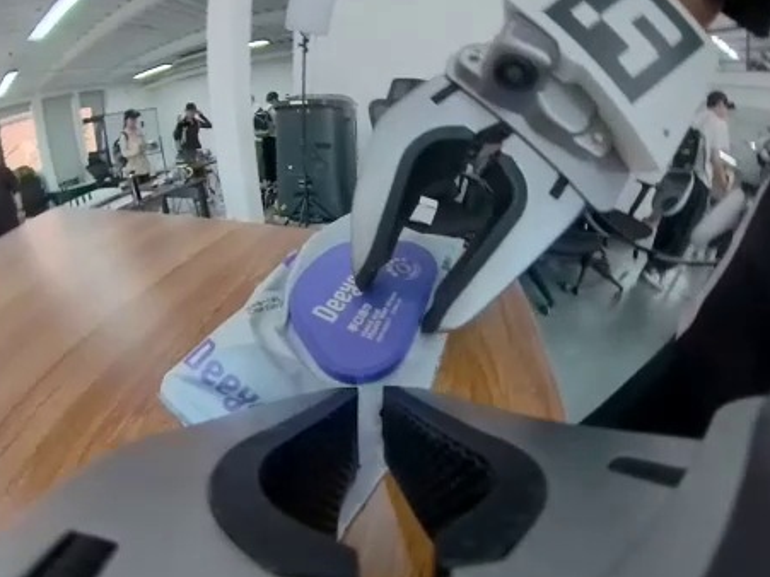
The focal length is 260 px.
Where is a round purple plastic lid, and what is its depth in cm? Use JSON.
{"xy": [357, 335], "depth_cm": 12.2}
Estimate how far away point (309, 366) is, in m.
0.103
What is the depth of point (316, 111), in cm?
168.9
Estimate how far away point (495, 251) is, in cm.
10.4
